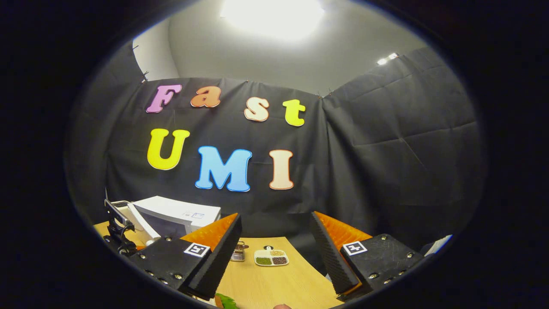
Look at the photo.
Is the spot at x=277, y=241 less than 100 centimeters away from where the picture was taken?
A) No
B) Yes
B) Yes
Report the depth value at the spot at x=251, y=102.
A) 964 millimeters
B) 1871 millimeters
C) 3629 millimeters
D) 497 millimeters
A) 964 millimeters
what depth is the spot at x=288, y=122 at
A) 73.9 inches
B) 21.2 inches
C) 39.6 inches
C) 39.6 inches
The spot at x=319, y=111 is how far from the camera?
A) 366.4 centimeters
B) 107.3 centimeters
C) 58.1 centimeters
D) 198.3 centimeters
B) 107.3 centimeters
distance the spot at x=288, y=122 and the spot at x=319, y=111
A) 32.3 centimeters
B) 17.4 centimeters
A) 32.3 centimeters
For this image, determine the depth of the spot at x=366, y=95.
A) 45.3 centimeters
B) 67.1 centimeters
B) 67.1 centimeters
